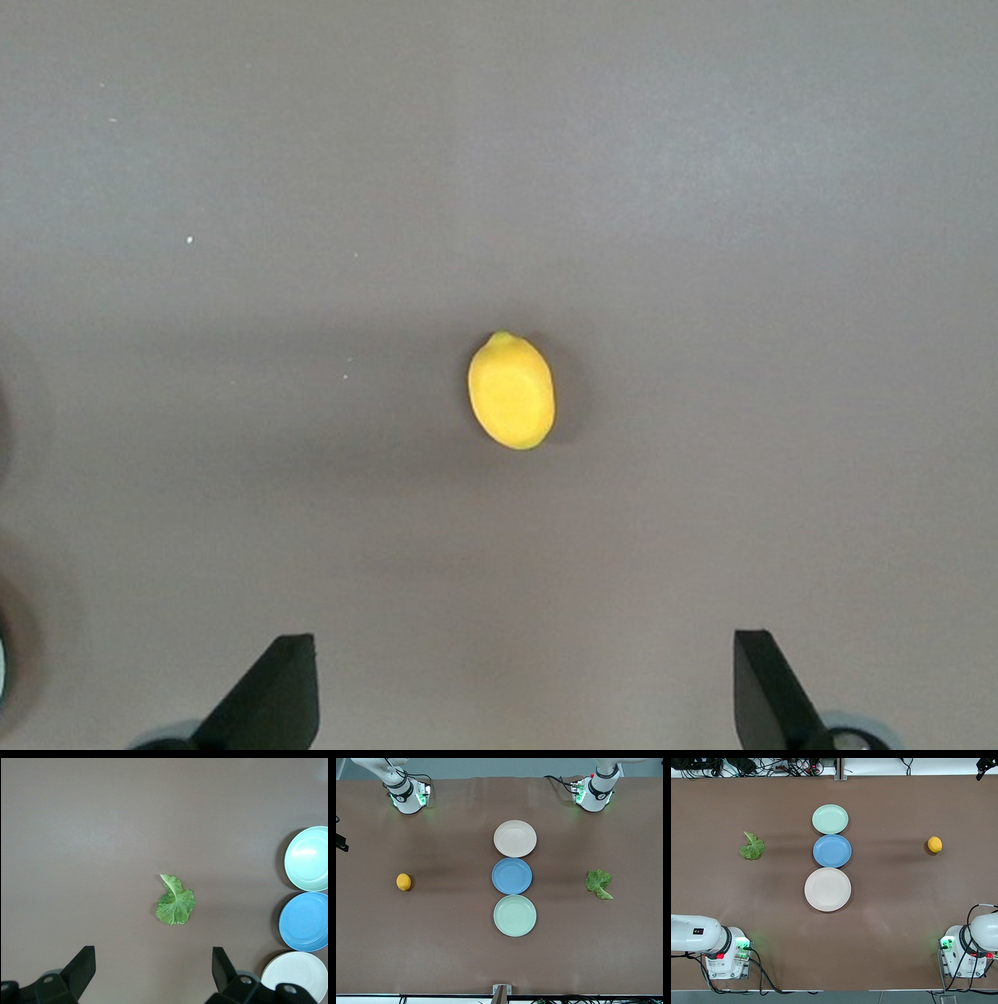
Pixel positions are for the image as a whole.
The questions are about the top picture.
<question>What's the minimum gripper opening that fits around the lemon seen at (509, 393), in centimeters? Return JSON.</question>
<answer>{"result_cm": 6.5}</answer>
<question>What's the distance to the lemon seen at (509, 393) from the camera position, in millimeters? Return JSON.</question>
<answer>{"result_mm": 515}</answer>
